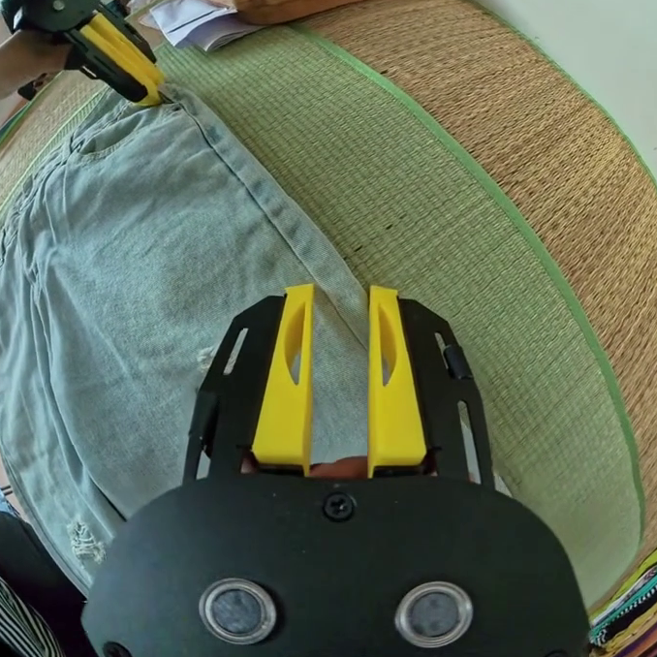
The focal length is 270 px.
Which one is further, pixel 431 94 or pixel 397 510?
pixel 431 94

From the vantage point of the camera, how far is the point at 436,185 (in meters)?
0.217

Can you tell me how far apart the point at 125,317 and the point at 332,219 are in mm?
227

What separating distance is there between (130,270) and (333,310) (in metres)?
0.212

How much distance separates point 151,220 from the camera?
0.225 meters

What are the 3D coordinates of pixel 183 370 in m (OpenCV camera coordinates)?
(-0.134, 0.041, 0.232)

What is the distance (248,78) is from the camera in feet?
0.762

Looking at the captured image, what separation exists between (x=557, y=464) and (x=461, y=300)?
214mm

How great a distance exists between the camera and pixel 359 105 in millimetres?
222

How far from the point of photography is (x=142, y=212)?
0.735ft

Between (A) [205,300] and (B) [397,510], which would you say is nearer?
(B) [397,510]

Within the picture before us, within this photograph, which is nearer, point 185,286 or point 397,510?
point 397,510

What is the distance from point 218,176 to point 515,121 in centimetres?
33.5

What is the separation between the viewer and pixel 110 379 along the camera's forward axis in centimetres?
22.6

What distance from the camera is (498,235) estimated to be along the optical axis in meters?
0.212

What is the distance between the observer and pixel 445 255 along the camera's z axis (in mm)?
217

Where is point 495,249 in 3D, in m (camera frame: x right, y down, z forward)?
(0.153, -0.069, 0.212)

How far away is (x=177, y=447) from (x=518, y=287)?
1.168ft

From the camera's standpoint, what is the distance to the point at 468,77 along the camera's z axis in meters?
0.210

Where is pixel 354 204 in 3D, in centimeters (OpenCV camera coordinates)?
(2.2, -10.9, 22.3)

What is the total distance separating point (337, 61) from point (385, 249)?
0.250 m
